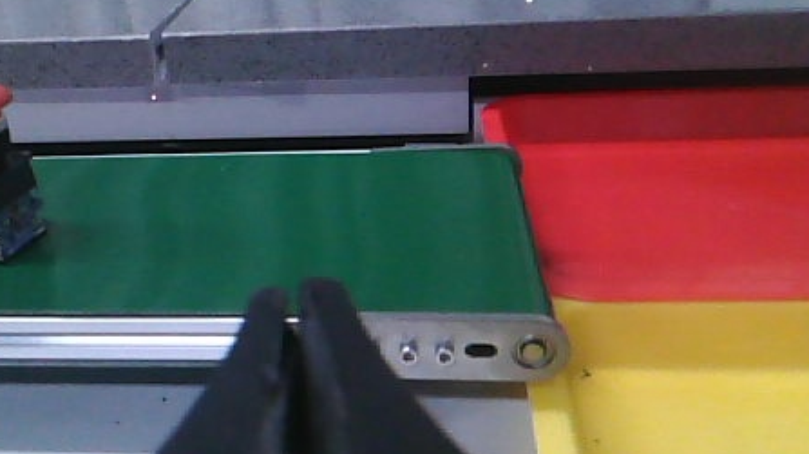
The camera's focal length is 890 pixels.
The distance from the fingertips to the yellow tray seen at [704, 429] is 13 in.
